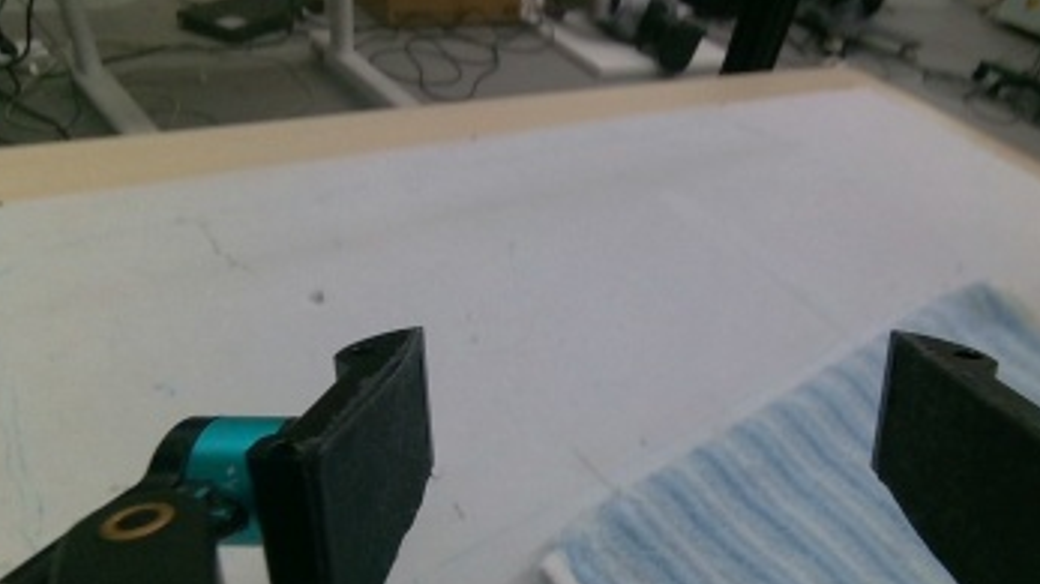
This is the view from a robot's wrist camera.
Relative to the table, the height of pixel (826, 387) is 0 millimetres.
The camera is 165 millimetres above the table.
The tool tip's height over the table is 87 millimetres.
